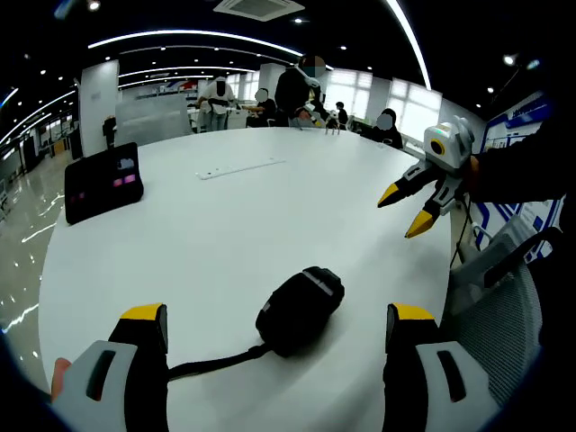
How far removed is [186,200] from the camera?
373mm

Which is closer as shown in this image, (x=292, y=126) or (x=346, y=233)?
(x=346, y=233)

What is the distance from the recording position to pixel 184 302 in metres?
0.19

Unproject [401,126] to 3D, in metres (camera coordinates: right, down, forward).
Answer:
(3.365, -2.629, 4.180)

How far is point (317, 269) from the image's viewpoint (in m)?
0.16

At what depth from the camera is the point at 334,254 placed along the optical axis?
0.30 metres

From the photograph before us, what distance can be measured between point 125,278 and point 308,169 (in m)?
0.57

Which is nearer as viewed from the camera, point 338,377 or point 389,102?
point 338,377

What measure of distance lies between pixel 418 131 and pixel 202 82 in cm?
735.8

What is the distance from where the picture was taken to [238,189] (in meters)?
0.44

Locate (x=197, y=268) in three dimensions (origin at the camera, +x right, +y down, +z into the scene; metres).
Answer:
(-0.118, 0.068, 0.239)

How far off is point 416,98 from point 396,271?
5859mm

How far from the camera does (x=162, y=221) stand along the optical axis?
0.997 ft

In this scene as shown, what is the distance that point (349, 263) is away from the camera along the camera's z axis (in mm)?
287

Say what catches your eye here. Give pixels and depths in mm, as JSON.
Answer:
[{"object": "round black tape measure", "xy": [302, 305], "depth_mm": 132}]

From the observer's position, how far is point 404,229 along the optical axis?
390 millimetres

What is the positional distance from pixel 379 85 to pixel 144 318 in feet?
20.99

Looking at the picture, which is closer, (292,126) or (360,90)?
(292,126)
